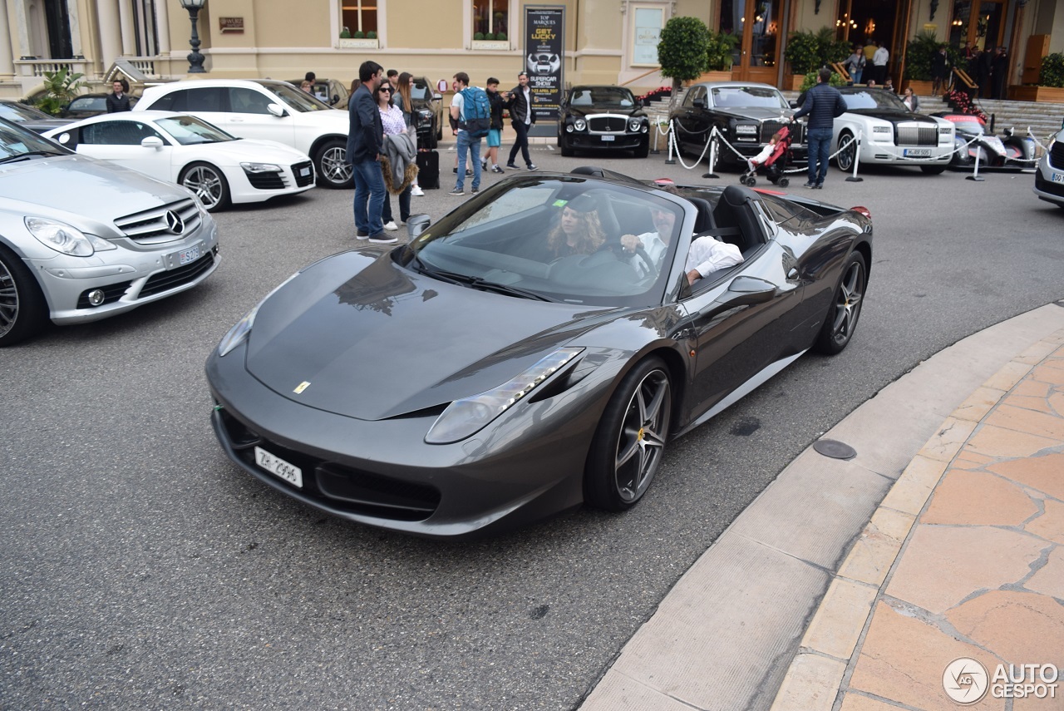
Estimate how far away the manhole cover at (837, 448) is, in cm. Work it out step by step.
Edges: (813, 444), (856, 454)
Physical size ≈ 23.3 cm
Size in the image = √((856 − 813)² + (454 − 444)²) = 44 px
Focal length ≈ 890 px
Distance from the camera = focal length × physical size ÷ size in the image = 890 × 23.3 ÷ 44 = 471.3 cm
